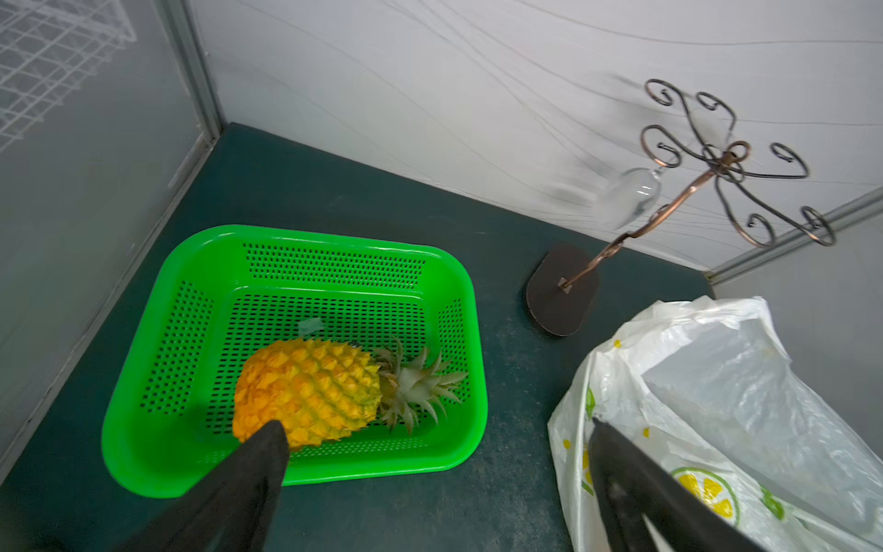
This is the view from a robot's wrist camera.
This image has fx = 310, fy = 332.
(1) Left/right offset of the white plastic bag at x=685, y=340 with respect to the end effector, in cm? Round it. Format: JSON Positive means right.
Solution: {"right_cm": 28}
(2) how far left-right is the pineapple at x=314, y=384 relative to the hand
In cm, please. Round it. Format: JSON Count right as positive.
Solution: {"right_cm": -13}
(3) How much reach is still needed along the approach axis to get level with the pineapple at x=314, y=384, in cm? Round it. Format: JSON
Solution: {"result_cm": 17}
